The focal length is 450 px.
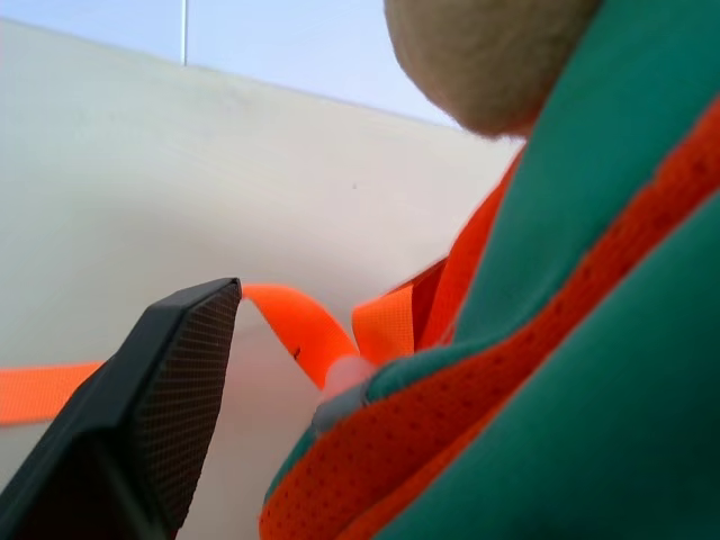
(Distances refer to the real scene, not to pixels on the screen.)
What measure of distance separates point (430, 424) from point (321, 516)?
2.4 cm

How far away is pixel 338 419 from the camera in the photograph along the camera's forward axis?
0.066 m

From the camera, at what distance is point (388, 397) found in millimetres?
62

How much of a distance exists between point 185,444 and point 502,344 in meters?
0.051

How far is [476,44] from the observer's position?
68mm

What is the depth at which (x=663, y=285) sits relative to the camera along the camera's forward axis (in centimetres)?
4.4

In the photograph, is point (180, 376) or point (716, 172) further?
point (180, 376)

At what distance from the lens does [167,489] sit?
65 mm

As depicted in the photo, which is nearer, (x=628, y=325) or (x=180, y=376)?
(x=628, y=325)

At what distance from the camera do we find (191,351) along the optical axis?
0.072 metres

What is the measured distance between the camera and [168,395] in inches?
2.52

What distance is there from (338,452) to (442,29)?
0.067m

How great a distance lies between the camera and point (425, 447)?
0.061 metres

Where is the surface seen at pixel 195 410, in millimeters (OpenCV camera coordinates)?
(-27, 24, 74)

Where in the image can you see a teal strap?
(563,225)

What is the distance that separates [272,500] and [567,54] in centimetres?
8.7

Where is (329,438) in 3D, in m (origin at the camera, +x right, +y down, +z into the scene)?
(-0.004, 0.025, 0.067)
